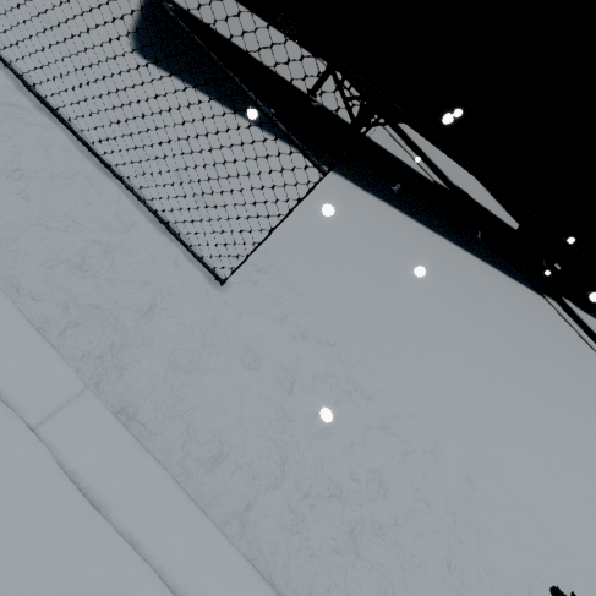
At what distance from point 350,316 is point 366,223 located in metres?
2.39

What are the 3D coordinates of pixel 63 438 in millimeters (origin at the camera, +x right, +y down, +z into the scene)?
(-1192, 708, 1939)

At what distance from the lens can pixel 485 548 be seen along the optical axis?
390 cm

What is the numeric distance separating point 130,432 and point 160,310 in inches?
39.0

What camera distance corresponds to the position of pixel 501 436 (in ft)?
18.2

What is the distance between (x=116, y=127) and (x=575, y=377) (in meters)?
10.2

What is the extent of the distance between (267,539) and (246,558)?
315 mm

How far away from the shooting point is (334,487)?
10.3ft

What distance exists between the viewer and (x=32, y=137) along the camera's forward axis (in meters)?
2.95

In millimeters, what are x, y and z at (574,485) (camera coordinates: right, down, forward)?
(3960, 2677, 6175)

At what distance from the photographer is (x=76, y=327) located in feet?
8.02

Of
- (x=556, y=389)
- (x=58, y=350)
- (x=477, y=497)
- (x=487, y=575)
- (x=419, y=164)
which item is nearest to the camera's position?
(x=58, y=350)

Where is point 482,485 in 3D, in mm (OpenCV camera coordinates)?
(2020, 2054, 4650)

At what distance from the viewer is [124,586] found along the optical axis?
1.84m

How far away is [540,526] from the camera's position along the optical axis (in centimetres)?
495

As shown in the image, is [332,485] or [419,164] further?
[419,164]

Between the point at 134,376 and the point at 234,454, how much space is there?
0.86 m

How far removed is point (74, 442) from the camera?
1958 mm

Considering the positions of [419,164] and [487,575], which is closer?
[487,575]

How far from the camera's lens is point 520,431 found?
599 cm

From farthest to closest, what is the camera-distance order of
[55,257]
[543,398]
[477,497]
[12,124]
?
[543,398] > [477,497] > [12,124] > [55,257]

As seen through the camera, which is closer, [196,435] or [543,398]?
[196,435]

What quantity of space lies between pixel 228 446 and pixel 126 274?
4.75 feet
